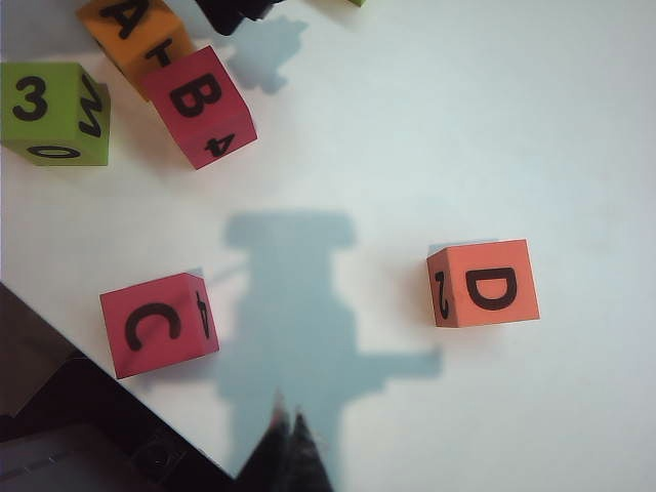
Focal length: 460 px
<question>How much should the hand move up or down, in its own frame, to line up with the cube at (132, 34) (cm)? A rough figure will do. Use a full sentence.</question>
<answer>The TCP, moving up or down in the gripper's own frame to center on the cube at (132, 34), needs to go 4 centimetres up.</answer>
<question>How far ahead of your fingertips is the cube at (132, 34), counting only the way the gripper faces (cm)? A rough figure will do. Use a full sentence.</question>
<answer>The remaining forward travel before the fingers are even with the cube at (132, 34) is 26 centimetres.</answer>
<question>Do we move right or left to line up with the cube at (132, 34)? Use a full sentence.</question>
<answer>Relative to the gripper, the cube at (132, 34) is on the left.</answer>
